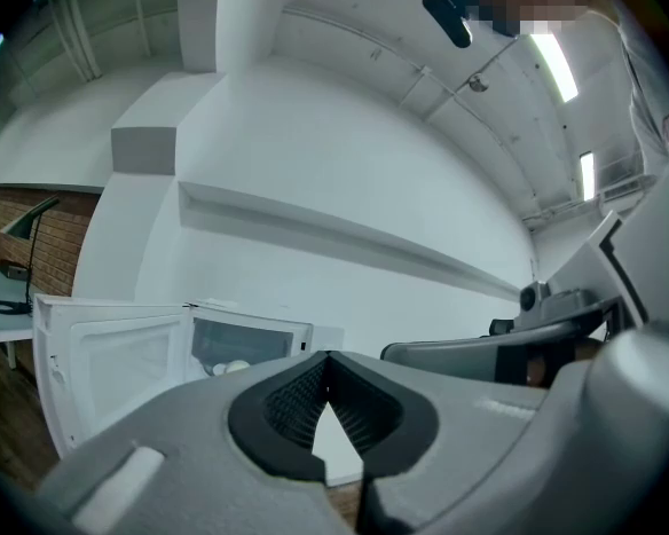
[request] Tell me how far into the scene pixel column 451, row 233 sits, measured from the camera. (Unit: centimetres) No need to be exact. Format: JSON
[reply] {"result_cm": 113}
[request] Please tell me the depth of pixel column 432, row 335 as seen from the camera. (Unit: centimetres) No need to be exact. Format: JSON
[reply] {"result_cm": 111}
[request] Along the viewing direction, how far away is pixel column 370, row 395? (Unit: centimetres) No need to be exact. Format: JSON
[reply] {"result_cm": 7}
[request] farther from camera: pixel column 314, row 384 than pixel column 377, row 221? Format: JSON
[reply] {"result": false}
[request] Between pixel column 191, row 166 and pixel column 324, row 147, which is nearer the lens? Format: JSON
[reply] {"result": "pixel column 191, row 166"}
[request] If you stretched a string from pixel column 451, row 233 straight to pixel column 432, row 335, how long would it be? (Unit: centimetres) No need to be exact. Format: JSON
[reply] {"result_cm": 76}
